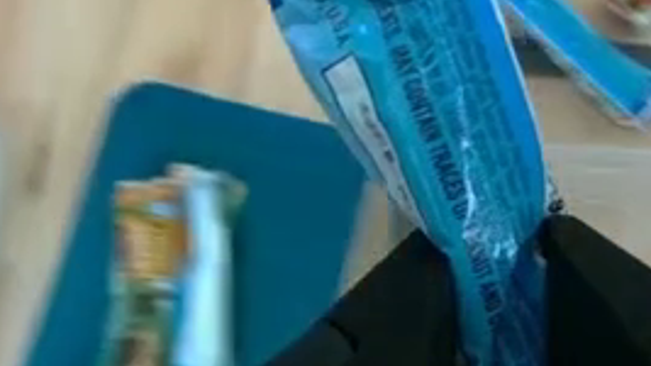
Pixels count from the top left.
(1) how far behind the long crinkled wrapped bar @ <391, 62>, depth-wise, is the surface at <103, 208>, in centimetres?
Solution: ~31.5 centimeters
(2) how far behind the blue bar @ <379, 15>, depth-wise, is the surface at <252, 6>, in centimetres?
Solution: ~38.5 centimeters
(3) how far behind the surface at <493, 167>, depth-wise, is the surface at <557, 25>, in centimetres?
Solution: ~35.7 centimeters
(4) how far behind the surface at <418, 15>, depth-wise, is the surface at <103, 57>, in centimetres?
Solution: ~37.8 centimeters
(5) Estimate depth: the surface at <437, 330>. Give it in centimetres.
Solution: ~7.7 centimeters
